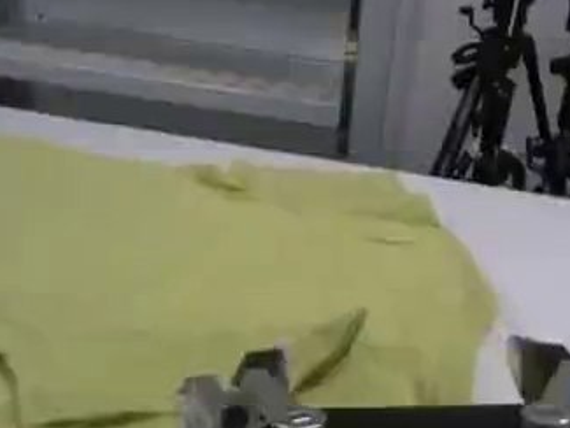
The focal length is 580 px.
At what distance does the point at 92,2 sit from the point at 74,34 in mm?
121

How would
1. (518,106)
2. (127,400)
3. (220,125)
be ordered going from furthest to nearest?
(220,125) > (518,106) > (127,400)

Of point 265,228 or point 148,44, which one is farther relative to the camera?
point 148,44

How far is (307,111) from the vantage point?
3.339ft

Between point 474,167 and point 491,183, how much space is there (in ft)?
0.141

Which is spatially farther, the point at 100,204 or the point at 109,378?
the point at 100,204

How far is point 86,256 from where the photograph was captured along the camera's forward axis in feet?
1.284

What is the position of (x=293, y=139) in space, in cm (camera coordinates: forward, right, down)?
(142.8, 2.7, -17.9)

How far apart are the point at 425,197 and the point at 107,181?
260 millimetres

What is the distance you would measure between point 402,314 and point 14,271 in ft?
0.753

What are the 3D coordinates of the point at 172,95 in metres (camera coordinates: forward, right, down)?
(1.095, -0.193, -0.210)

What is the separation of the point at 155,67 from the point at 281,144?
1.170ft

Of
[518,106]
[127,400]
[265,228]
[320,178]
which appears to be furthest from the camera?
[518,106]

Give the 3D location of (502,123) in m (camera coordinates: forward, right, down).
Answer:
(0.958, 0.374, -0.157)

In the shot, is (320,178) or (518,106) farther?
(518,106)

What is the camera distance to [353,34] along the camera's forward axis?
2.871 ft

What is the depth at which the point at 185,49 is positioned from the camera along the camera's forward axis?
1363 millimetres

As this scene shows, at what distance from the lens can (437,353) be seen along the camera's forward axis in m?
0.303

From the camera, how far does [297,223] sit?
447 mm

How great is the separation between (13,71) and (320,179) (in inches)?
34.28

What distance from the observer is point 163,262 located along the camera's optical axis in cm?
38.9

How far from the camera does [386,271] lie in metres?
0.386

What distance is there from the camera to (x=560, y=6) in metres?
1.295
